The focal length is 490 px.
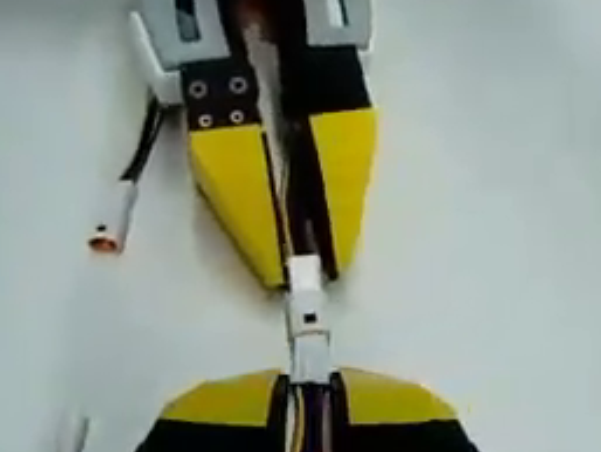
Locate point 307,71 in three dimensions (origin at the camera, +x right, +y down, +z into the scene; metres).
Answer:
(0.002, -0.046, 0.144)

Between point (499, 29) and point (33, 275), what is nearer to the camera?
point (33, 275)

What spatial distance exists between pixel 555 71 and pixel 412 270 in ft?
0.586

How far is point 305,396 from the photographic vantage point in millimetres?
126

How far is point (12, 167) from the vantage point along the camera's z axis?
168 millimetres

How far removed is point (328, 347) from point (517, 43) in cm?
23.2

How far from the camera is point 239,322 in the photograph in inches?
5.73

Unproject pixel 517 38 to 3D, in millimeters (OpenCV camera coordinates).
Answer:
(137, -113, 271)

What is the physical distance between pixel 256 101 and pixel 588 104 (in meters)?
0.203

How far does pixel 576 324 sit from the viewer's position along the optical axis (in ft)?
0.507

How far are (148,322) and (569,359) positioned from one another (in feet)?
0.448

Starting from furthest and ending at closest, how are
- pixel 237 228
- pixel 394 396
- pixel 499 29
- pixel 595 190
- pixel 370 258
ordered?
pixel 499 29
pixel 595 190
pixel 370 258
pixel 237 228
pixel 394 396

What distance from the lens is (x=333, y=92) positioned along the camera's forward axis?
0.144m

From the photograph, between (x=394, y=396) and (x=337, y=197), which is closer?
(x=394, y=396)

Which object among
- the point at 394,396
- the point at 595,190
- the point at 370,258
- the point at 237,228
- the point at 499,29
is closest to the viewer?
the point at 394,396

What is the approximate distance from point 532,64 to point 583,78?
0.037 meters

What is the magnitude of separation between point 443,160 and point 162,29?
0.121 meters

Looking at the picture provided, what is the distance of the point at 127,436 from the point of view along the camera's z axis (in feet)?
0.393

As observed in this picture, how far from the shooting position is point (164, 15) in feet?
0.460

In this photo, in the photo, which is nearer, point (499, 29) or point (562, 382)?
point (562, 382)

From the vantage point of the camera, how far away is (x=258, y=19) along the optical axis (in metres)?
0.179

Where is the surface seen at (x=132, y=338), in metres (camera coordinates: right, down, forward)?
(-0.049, 0.034, 0.137)

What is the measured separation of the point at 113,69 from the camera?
8.21 inches
